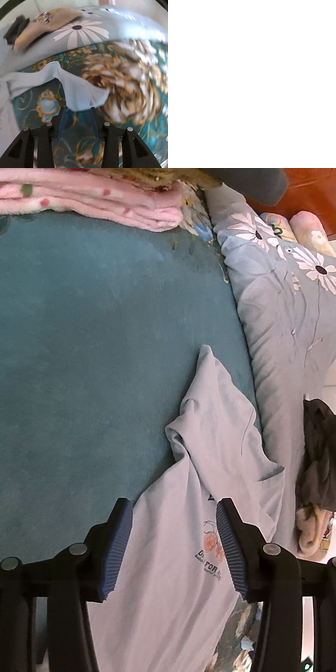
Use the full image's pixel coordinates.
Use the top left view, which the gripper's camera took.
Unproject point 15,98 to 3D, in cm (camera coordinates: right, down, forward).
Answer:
(-26.0, 4.9, 21.4)

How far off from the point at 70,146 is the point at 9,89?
0.308 m

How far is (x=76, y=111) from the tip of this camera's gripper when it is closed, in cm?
4.5

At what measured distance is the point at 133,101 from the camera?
6.39 inches

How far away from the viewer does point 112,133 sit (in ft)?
0.205

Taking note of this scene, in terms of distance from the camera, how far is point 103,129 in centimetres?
7.3

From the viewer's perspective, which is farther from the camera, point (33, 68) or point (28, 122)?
point (33, 68)

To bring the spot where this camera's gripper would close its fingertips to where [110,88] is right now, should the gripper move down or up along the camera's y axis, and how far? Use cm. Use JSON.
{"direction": "up", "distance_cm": 3.5}

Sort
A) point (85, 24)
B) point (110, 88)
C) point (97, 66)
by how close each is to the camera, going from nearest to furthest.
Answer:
1. point (110, 88)
2. point (97, 66)
3. point (85, 24)

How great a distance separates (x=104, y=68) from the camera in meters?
0.213

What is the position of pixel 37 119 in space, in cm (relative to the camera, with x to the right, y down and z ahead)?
(-12.8, 9.8, 17.7)

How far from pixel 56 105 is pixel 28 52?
256mm

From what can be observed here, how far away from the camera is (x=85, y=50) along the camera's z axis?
0.252m

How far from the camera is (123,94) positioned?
0.568ft

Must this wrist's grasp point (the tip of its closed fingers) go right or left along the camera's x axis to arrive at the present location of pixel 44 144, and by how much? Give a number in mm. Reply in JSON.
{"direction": "left", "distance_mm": 22}

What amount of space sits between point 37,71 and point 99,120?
10.47 inches

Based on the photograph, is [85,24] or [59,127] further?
[85,24]

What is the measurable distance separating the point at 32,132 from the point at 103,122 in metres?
0.081

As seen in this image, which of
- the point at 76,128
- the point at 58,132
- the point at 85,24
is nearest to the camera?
the point at 58,132

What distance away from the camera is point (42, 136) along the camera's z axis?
0.054 m

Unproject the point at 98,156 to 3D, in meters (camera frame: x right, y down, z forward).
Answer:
(0.036, 0.153, 0.116)

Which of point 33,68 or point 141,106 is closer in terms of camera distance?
point 141,106

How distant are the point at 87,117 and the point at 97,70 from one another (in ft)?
0.405

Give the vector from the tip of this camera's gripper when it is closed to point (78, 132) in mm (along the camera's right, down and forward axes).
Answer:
(-1, 58, 23)

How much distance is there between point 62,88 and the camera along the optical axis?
20.5cm

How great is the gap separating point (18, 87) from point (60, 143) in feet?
0.786

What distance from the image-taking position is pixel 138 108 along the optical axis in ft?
0.504
